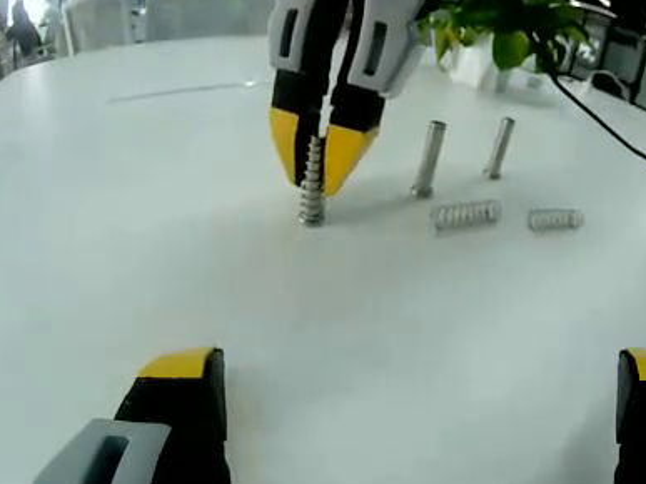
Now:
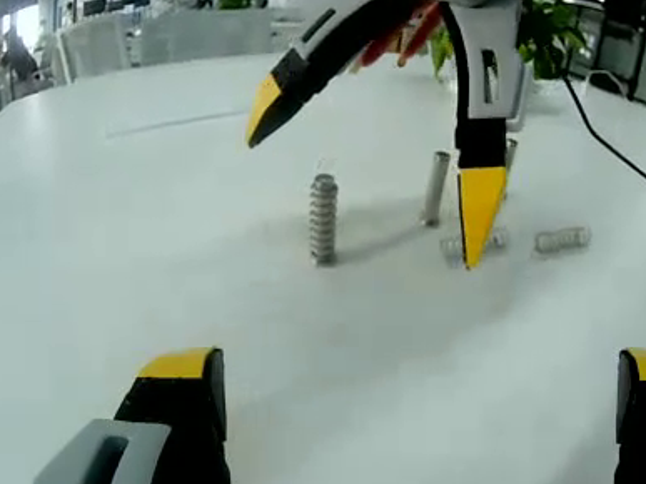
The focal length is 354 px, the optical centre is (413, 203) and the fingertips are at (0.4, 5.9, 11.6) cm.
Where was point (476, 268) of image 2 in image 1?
[468, 241]
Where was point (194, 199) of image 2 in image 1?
[188, 166]
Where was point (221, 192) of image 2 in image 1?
[215, 161]
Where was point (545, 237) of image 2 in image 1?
[537, 216]
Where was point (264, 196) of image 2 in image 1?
[259, 166]
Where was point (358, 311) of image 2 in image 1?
[347, 278]
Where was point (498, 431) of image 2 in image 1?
[489, 410]
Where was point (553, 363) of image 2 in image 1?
[545, 340]
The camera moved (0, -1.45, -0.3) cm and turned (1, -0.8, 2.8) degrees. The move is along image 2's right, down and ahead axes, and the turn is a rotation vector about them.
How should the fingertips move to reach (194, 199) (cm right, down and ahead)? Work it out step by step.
Match in image 1: (188, 166)
Lens distortion: too large to triangulate
Depth ~ 25.9 cm
Right of the camera ~ -18.6 cm
Down from the camera ~ -0.3 cm
From the fingertips = (right, down, depth) - fingertips = (-18.6, -0.3, 25.9) - (0.4, 5.9, 11.6) = (-19.0, -6.2, 14.3) cm
Would the fingertips close on that exact spot? no
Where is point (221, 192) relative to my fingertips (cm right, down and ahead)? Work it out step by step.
Match in image 1: (215, 161)
Lens distortion: too large to triangulate
Depth ~ 27.4 cm
Right of the camera ~ -16.6 cm
Down from the camera ~ -0.9 cm
From the fingertips = (right, down, depth) - fingertips = (-16.6, -0.9, 27.4) - (0.4, 5.9, 11.6) = (-17.0, -6.8, 15.8) cm
Would the fingertips close on that exact spot? no
